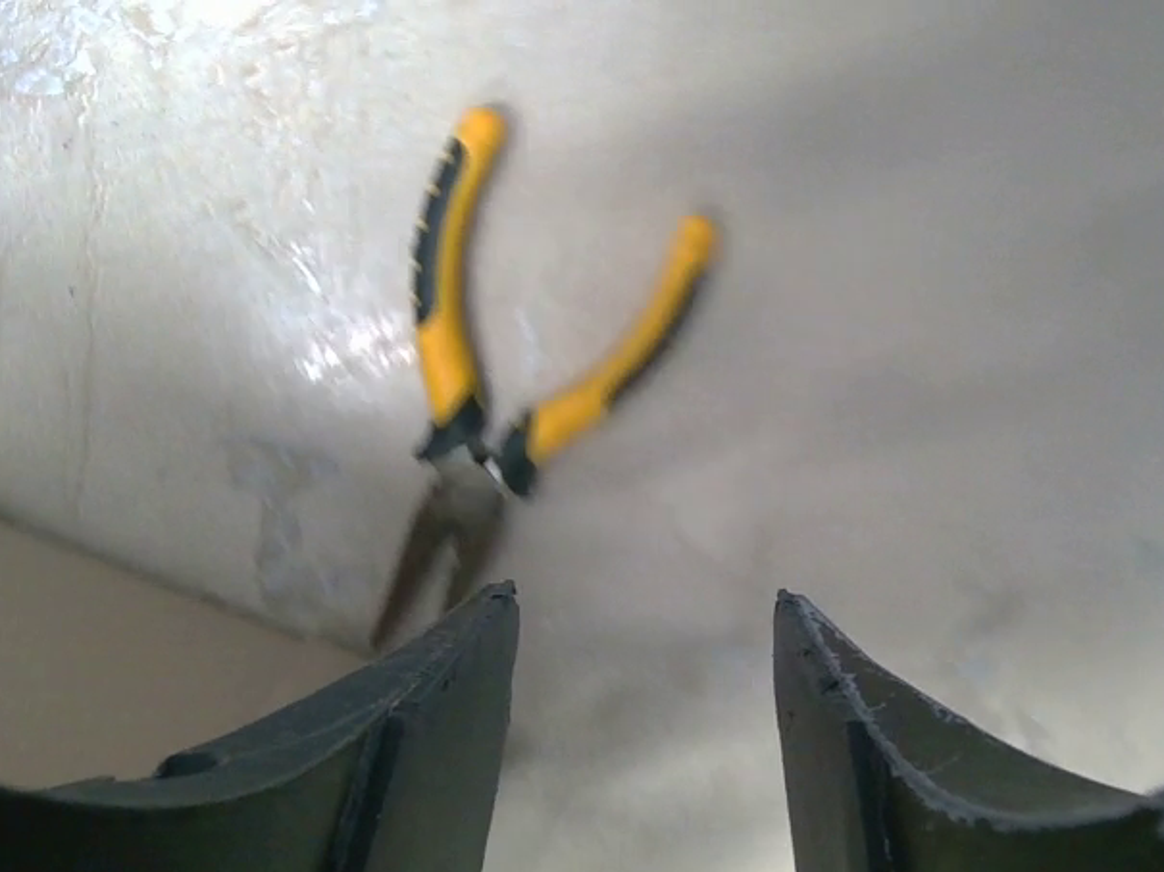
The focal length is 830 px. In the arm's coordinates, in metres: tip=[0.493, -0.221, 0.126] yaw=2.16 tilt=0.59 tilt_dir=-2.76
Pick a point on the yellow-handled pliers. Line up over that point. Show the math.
Yellow-handled pliers: at (487, 470)
Where the gripper would land: (607, 450)
Offset right in the picture: about -0.036 m
Offset up in the picture: about -0.003 m
Picture right, in the arm's axes = (cos(yaw), sin(yaw)) = (cos(2.16), sin(2.16)) = (-0.556, 0.831)
Picture up, in the arm's axes = (-sin(yaw), cos(yaw)) = (-0.831, -0.556)
Move = offset right * picture right + offset up * picture up = -0.036 * (-0.556, 0.831) + (-0.003) * (-0.831, -0.556) = (0.023, -0.028) m
Goal = tip + move = (0.493, -0.221) + (0.023, -0.028) = (0.516, -0.249) m
Length of the move = sqrt(0.023^2 + (-0.028)^2) = 0.036 m
Lined up to begin with (within 0.02 m)? 0.036 >= 0.02, so no
